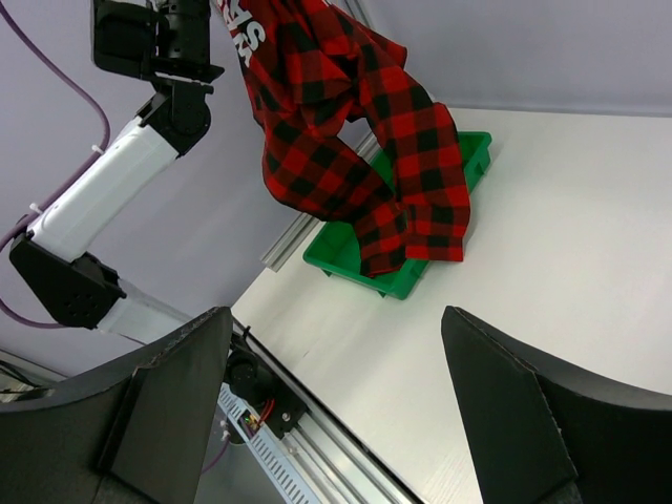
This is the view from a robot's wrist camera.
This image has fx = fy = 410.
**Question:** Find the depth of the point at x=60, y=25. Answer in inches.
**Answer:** 24.6 inches

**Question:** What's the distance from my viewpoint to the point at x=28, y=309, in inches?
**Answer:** 28.9 inches

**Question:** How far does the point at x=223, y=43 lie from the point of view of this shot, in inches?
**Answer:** 30.2 inches

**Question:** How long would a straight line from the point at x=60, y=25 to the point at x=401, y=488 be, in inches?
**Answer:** 33.2 inches

